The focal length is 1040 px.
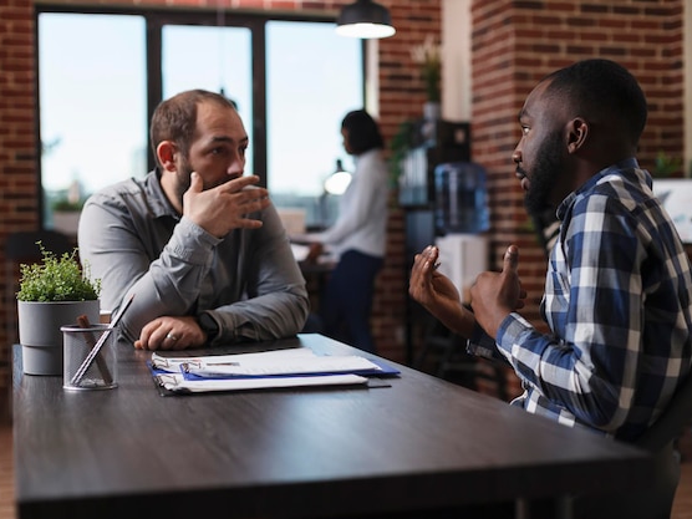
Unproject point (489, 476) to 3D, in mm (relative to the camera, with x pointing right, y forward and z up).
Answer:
(150, 1077, -226)

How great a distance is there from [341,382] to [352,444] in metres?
0.46

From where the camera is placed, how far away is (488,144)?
5893 millimetres

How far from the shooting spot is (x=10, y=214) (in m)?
6.39

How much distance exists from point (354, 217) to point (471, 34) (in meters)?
1.29

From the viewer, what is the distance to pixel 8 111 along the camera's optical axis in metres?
6.38

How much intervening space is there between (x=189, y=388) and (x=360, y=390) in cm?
26

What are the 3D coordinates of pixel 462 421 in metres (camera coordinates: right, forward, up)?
(0.15, 1.33, -0.21)

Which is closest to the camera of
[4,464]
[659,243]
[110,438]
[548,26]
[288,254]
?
[110,438]

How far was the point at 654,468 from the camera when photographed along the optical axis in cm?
115

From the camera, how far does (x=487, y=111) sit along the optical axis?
5901 mm

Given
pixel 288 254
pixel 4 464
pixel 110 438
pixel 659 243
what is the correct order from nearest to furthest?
1. pixel 110 438
2. pixel 659 243
3. pixel 288 254
4. pixel 4 464

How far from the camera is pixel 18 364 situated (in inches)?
78.7

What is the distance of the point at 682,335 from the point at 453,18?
18.0 ft

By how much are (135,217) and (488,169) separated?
11.7ft

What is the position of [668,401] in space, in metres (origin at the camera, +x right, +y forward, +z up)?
(0.49, 1.57, -0.22)

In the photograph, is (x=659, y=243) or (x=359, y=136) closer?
(x=659, y=243)

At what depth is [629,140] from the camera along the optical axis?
170 cm

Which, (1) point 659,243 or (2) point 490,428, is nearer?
(2) point 490,428

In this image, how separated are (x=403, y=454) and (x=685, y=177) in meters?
4.93

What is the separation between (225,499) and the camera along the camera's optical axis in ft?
3.29

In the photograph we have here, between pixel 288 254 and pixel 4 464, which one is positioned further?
pixel 4 464

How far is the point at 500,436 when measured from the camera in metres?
1.23
